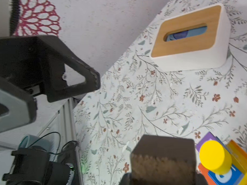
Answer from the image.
Pixel x=61, y=172 or the dark brown bar located at x=163, y=176, farther from camera? Answer in a sentence.
=> Pixel x=61, y=172 lies farther out.
Depth of pixel x=140, y=110 minus depth of pixel x=47, y=50? Answer in a sentence.
=> Pixel x=140, y=110 is farther by 28.1 cm.
Pick the nearer of pixel x=229, y=10 and pixel x=166, y=174. Answer in a sentence.
=> Pixel x=166, y=174 sits closer.
